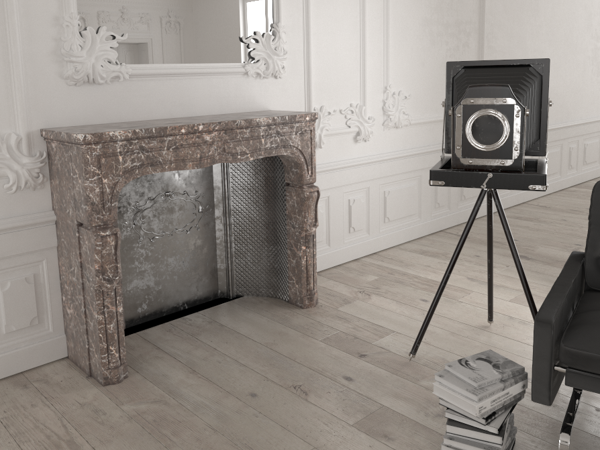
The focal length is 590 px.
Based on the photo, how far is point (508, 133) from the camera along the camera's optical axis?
105 inches

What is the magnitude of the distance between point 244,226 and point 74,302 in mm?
1256

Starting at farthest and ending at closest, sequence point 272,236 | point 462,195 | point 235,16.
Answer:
point 462,195 → point 272,236 → point 235,16

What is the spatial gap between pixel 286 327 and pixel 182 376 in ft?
2.47

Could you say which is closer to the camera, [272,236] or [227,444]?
[227,444]

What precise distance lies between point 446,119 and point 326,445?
175 centimetres

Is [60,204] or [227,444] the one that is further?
[60,204]

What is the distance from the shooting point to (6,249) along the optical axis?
291 centimetres

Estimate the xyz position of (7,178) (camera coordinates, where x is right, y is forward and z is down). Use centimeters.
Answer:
(-144, 287, -23)

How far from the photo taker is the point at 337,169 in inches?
175

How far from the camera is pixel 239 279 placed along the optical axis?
4.04 m

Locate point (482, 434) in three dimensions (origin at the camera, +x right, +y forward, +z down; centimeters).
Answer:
(65, 223, 75)

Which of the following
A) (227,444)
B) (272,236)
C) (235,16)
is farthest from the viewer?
(272,236)

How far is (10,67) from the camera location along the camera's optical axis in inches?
109

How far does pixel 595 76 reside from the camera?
24.6 feet

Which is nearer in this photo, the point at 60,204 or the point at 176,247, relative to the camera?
the point at 60,204

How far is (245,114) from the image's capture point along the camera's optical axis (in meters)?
3.60

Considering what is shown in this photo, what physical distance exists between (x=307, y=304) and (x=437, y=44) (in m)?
2.69

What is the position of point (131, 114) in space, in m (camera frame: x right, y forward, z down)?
(-0.95, 3.26, -0.62)

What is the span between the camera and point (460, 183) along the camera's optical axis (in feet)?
9.13

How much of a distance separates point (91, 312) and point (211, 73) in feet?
5.12

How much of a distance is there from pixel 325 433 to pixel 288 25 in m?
2.60

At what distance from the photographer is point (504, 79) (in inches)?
114
